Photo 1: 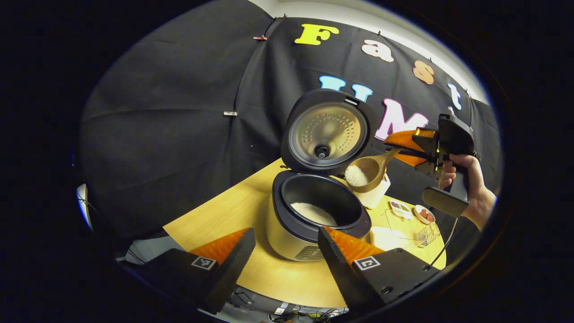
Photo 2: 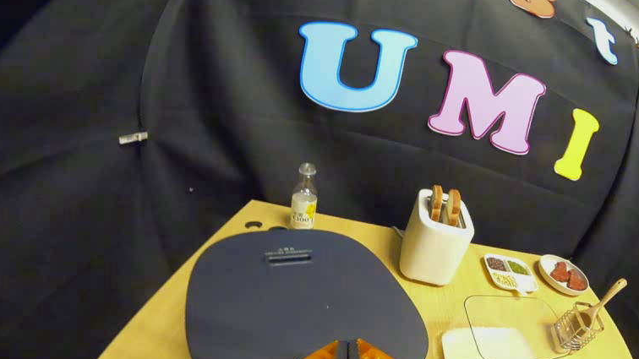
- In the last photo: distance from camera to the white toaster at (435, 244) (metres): 0.479
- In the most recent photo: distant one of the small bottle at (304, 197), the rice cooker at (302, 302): small bottle
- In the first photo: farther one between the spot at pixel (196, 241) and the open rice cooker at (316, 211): open rice cooker at (316, 211)
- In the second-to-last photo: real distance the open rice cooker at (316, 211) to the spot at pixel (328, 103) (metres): 0.323
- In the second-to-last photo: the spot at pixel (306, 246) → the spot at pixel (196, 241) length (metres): 0.247
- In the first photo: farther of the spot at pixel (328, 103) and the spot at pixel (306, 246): spot at pixel (328, 103)
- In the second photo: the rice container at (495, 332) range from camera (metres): 0.353
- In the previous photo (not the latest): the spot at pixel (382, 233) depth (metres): 0.379
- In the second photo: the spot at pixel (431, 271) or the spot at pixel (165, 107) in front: spot at pixel (431, 271)
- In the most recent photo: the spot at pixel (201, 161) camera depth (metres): 0.846
